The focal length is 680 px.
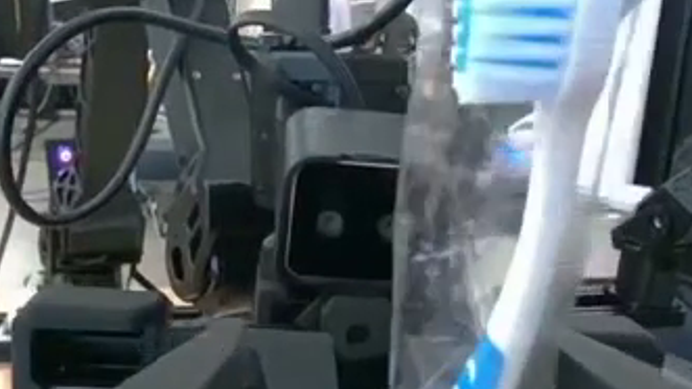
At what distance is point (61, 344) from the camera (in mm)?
187

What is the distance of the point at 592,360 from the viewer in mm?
90

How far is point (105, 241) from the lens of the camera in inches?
22.51

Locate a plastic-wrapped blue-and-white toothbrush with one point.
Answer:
(523, 164)

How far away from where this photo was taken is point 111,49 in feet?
1.52

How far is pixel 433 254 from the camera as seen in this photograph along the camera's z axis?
0.10 meters

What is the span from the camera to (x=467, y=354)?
3.74 inches

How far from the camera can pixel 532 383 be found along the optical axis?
3.52 inches
